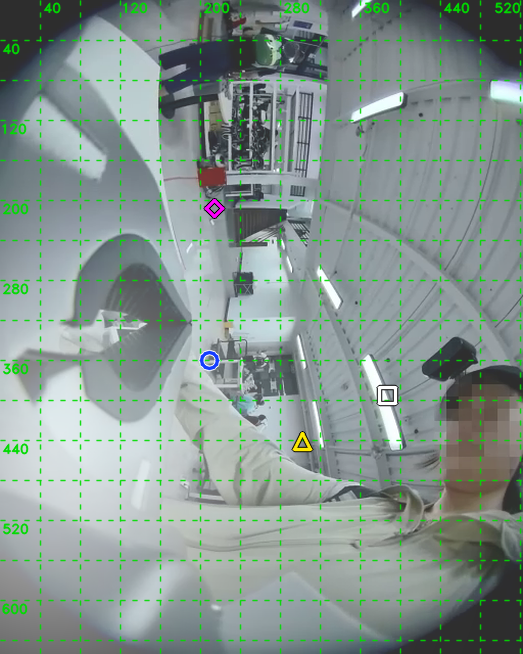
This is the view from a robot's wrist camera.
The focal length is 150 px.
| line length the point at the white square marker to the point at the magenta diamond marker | 4.58m. |
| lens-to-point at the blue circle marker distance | 2.95m. |
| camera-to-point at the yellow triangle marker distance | 3.87m. |
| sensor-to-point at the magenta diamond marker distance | 2.96m. |
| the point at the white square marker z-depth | 1.36m. |
